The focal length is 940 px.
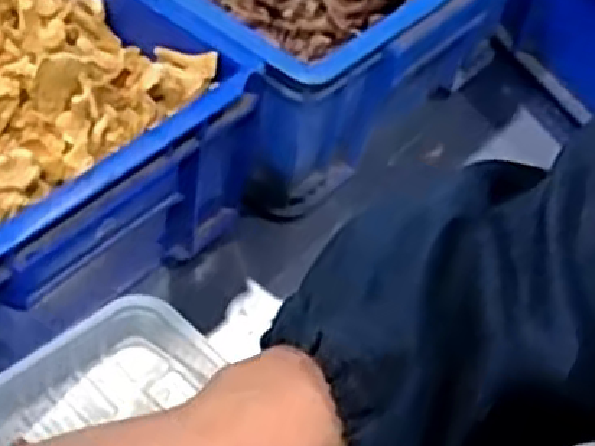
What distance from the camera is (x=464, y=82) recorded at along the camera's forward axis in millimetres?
709

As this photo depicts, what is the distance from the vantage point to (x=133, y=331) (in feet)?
1.417

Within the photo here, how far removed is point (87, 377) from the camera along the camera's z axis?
42.1cm

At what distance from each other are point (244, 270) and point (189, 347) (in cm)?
16.4

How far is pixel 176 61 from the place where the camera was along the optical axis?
0.537 meters

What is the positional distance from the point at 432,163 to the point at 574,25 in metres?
0.141

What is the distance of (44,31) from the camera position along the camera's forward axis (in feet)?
1.753

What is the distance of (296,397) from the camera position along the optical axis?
12.34 inches

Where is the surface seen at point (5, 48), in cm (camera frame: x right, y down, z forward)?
(-17.1, -10.2, 53.5)

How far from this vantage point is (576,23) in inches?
26.31

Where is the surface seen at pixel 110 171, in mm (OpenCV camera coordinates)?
(-93, -26, 459)

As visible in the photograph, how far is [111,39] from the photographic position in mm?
567

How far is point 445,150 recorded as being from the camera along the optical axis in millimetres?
668

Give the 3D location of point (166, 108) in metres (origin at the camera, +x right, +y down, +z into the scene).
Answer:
(-0.074, -0.064, 0.520)

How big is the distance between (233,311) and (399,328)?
0.266m

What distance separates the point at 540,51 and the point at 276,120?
10.08 inches
